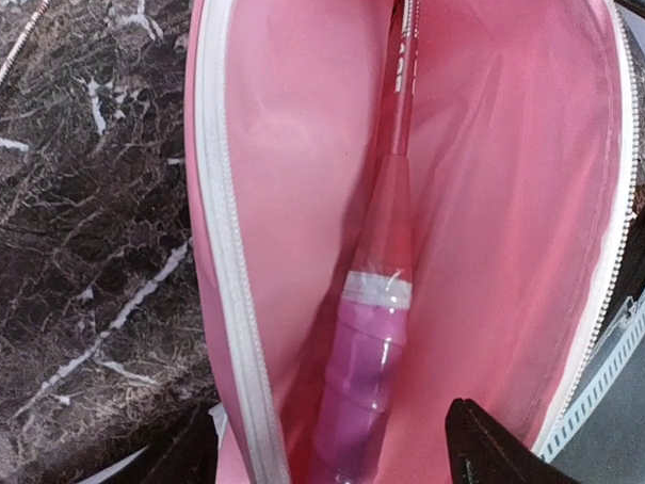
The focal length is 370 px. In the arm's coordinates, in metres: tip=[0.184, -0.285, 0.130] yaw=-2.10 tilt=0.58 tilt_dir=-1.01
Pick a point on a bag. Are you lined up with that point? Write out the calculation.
Bag: pixel (263, 249)
Going straight down, the gripper lands at: (318, 404)
Gap right in the picture ~ -0.016 m
Gap up in the picture ~ 0.049 m
Picture right, in the arm's axes = (cos(yaw), sin(yaw)) = (cos(-2.10), sin(-2.10)) = (-0.505, -0.863)
Picture up, in the arm's axes = (-sin(yaw), cos(yaw)) = (0.863, -0.505)
Move = gap right * picture right + gap up * picture up = -0.016 * (-0.505, -0.863) + 0.049 * (0.863, -0.505) = (0.050, -0.011) m
New position = tip + move = (0.184, -0.285) + (0.050, -0.011) = (0.234, -0.296) m
Distance to move = sqrt(0.050**2 + (-0.011)**2) = 0.051 m
Lined up (within 0.02 m)? 0.051 >= 0.02, so no
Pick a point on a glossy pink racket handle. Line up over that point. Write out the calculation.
Glossy pink racket handle: pixel (370, 335)
Going straight down, the gripper lands at: (318, 404)
Gap right in the picture ~ 0.015 m
Gap up in the picture ~ 0.022 m
Picture right, in the arm's axes = (cos(yaw), sin(yaw)) = (cos(-2.10), sin(-2.10)) = (-0.505, -0.863)
Picture up, in the arm's axes = (-sin(yaw), cos(yaw)) = (0.863, -0.505)
Move = gap right * picture right + gap up * picture up = 0.015 * (-0.505, -0.863) + 0.022 * (0.863, -0.505) = (0.011, -0.024) m
New position = tip + move = (0.184, -0.285) + (0.011, -0.024) = (0.195, -0.309) m
Distance to move = sqrt(0.011**2 + (-0.024)**2) = 0.026 m
Already lined up (within 0.02 m)? 0.026 >= 0.02, so no
